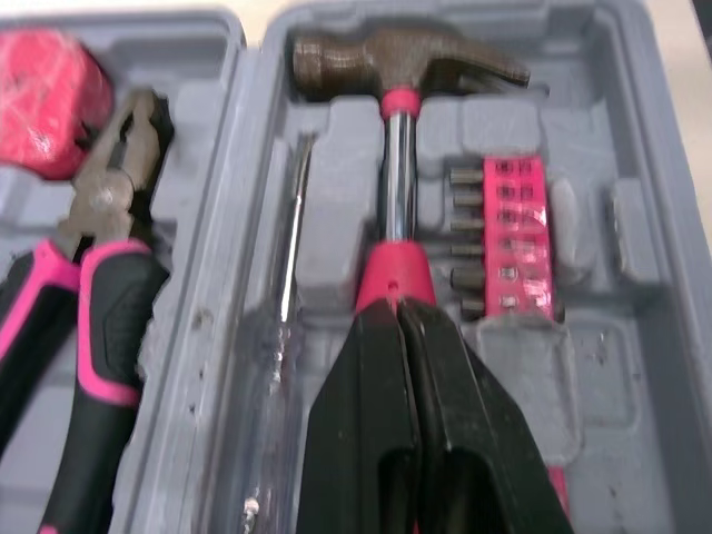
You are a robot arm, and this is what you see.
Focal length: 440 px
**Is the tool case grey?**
Yes, it's grey.

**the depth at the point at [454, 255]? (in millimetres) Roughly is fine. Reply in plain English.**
Approximately 116 millimeters.

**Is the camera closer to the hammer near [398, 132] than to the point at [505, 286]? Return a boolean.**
False

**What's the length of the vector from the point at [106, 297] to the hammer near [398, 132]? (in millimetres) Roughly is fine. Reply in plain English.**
91 millimeters

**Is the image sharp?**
No, it's somewhat blurry.

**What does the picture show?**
A black gripper reaches over an open grey tool case holding a hammer, pliers, a clear-handled screwdriver and a pink strip of driver bits.

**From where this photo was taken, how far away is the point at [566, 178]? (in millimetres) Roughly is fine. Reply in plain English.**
Looks like 115 millimeters.

